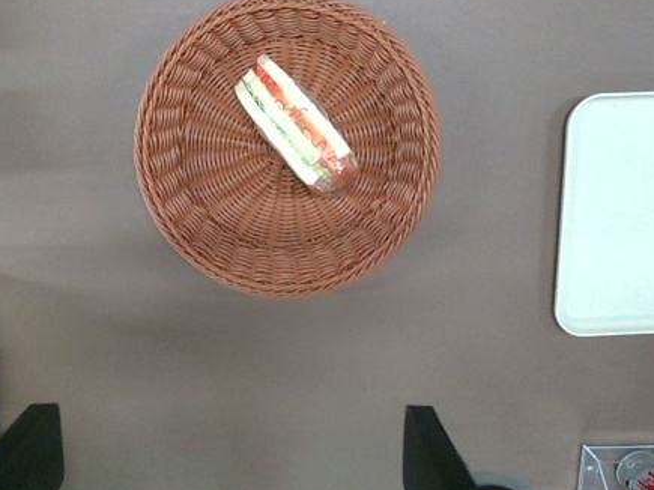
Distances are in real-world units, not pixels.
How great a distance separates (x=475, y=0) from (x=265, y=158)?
262 mm

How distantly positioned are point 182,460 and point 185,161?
359mm

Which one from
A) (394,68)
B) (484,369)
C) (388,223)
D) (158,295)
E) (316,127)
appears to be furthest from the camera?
(484,369)

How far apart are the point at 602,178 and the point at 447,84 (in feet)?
0.641

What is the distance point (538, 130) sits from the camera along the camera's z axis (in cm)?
62.3

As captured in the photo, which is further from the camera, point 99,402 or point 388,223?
point 99,402

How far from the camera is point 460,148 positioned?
0.622m

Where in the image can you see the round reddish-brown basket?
(202, 211)

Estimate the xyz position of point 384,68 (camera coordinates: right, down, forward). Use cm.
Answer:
(5.4, -16.9, 55.8)

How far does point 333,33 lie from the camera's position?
21.71 inches

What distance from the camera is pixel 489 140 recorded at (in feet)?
2.040

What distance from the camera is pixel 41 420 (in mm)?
132

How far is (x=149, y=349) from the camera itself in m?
0.653

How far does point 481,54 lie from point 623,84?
0.495 feet

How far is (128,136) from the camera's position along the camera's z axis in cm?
59.2

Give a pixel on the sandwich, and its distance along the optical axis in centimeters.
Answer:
[295,127], 50.0 centimeters

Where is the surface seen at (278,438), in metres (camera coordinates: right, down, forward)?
(-0.058, 0.228, 0.692)

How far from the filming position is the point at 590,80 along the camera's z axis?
24.19 inches

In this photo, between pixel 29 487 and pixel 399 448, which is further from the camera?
pixel 399 448
